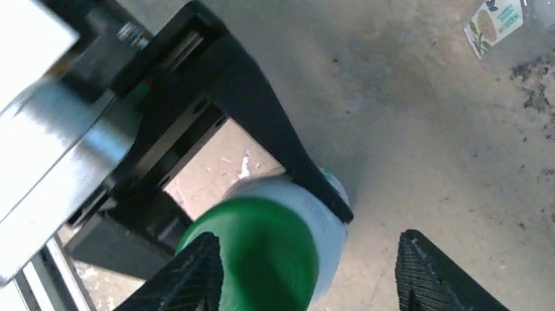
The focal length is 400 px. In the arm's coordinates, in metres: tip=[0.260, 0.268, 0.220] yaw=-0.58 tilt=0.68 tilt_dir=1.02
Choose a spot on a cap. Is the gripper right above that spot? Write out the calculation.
Cap: pixel (251, 281)
Going straight down, the gripper lands at: (311, 244)
Offset right in the image ~ -0.017 m
Offset up in the image ~ -0.010 m
Image right, in the arm's axes = (cos(yaw), sin(yaw)) = (cos(-0.58), sin(-0.58)) = (0.836, -0.548)
Image up, in the arm's axes = (-sin(yaw), cos(yaw)) = (0.548, 0.836)
Move = offset right * image right + offset up * image up = -0.017 * (0.836, -0.548) + (-0.010) * (0.548, 0.836) = (-0.020, 0.001) m
Goal = tip + move = (0.260, 0.268) + (-0.020, 0.001) = (0.240, 0.269) m
Distance to move = sqrt((-0.020)**2 + 0.001**2) = 0.02002 m
Lined up (within 0.02 m)? 0.02002 >= 0.02, so no
